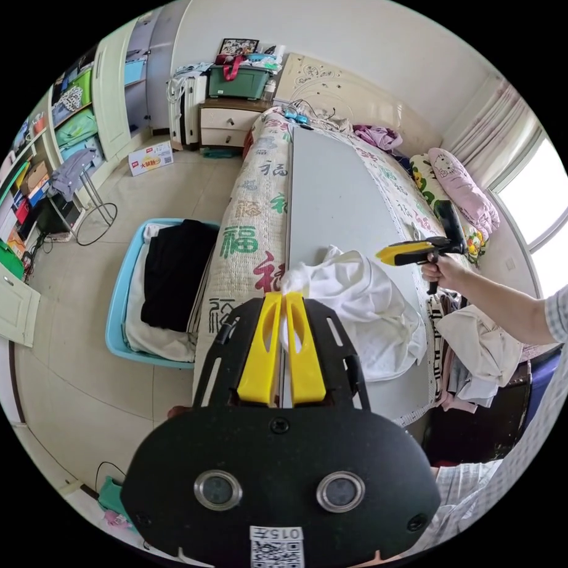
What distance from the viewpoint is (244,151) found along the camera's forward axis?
48.73 inches

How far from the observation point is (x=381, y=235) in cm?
58.0

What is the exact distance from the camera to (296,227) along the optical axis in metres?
0.47

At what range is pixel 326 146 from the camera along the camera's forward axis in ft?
2.82

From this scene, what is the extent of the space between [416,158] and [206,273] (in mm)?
2082

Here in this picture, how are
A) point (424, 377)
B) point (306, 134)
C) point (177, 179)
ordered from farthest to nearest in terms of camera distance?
1. point (177, 179)
2. point (306, 134)
3. point (424, 377)

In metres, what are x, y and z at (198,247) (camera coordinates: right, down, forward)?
(-0.314, -0.136, 0.584)

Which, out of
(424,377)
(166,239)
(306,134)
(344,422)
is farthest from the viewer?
(306,134)

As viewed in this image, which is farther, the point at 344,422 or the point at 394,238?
the point at 394,238

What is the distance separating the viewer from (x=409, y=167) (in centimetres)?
122.0

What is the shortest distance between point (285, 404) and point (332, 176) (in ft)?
2.75

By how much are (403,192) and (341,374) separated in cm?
133.7

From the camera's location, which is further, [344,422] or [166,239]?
[166,239]

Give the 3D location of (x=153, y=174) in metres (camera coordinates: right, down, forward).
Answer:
(-1.163, -0.985, 1.086)

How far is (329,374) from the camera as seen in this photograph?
66 mm

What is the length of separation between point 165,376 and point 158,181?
1.45m

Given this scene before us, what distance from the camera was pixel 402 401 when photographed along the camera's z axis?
33.8cm

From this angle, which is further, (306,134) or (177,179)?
(177,179)

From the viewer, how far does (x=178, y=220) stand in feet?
2.06

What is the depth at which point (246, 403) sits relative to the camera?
0.190ft

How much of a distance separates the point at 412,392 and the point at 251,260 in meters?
0.59

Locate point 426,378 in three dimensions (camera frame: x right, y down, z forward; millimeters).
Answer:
(456, 300, 388)

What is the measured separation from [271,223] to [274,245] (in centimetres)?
8.4
